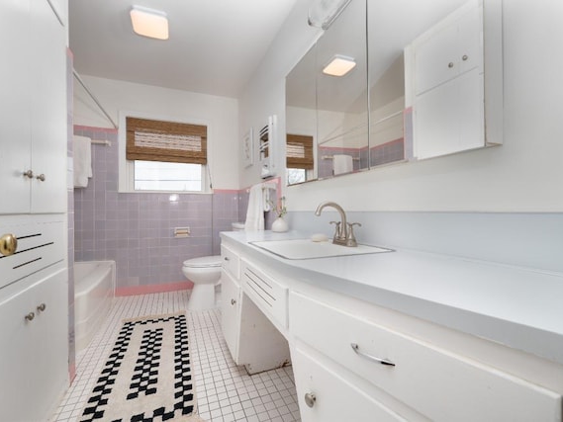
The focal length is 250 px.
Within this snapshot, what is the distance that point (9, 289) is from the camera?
2.79 feet

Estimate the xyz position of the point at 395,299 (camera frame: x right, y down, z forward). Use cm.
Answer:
(22, 17, 49)

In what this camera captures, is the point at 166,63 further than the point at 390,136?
Yes

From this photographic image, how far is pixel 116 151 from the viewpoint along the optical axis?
2.75 m

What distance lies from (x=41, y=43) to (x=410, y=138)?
1.59 metres

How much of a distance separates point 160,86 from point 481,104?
10.2ft

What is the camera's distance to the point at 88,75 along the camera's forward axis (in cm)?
261

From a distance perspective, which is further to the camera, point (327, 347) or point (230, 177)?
point (230, 177)

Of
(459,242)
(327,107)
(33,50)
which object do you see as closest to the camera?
(459,242)

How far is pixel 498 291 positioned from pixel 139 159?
3.17 metres

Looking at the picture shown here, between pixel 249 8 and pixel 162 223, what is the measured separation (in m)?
2.27

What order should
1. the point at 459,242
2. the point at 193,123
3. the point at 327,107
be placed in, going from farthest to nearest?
the point at 193,123 → the point at 327,107 → the point at 459,242

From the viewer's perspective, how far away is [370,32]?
1.17 meters

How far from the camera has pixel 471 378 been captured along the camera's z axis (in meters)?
0.39

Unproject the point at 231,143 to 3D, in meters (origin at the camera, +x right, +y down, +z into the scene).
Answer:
(-0.65, -0.86, 3.23)

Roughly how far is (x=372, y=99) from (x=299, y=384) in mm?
1158

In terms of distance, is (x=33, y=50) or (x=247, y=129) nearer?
(x=33, y=50)

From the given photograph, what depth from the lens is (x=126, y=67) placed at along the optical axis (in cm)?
249

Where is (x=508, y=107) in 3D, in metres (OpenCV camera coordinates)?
(0.62, -0.28, 0.72)

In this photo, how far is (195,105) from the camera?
305cm

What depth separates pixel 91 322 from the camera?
183 centimetres

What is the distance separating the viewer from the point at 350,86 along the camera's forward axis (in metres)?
1.31

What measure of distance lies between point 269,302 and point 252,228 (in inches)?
54.3
